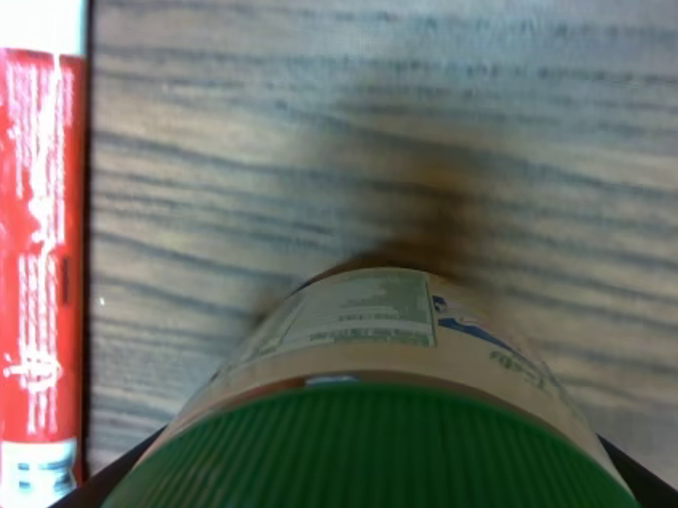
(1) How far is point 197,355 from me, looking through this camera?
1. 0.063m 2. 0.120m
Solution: 2.
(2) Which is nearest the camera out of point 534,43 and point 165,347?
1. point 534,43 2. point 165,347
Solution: 1.
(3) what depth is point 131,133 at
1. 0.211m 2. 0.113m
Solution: 2.
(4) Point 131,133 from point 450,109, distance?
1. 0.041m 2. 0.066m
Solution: 2.
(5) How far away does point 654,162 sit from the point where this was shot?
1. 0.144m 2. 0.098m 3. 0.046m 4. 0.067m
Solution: 2.
